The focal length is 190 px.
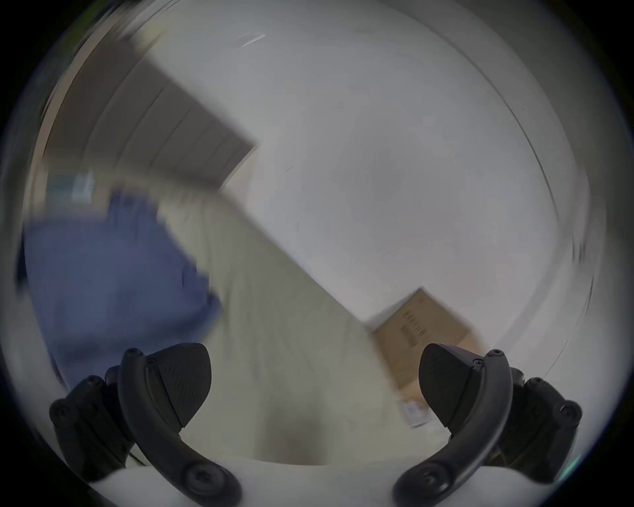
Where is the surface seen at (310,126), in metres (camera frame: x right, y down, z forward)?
(-0.045, -0.846, 1.058)

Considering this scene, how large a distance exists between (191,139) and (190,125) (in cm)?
7.7

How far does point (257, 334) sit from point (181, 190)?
704 mm

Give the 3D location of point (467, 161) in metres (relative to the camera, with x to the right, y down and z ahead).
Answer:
(1.148, -0.709, 1.019)

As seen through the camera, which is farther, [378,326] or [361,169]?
[378,326]

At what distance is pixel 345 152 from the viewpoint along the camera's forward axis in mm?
1083

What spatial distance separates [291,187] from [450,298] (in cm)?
145.4

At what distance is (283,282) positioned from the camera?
820 millimetres

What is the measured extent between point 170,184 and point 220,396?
0.813 meters

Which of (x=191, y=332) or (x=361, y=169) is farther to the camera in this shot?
(x=361, y=169)

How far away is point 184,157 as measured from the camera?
2.073ft

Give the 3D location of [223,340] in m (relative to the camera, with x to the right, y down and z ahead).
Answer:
(-0.208, 0.191, 0.354)

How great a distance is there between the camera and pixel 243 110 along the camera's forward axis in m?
1.041

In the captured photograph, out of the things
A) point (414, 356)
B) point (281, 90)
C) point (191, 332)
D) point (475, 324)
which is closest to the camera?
point (191, 332)

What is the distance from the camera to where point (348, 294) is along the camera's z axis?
1.248 m

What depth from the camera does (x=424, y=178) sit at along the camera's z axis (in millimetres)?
1081

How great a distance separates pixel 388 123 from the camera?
3.348ft

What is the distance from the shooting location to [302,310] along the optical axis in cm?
74.4

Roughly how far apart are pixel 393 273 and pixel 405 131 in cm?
100.2

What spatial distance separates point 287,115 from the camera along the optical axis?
3.431 ft

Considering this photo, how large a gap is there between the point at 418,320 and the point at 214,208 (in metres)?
1.305

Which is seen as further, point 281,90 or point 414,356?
point 281,90

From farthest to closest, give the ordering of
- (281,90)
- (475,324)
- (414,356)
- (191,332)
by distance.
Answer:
(475,324)
(281,90)
(414,356)
(191,332)
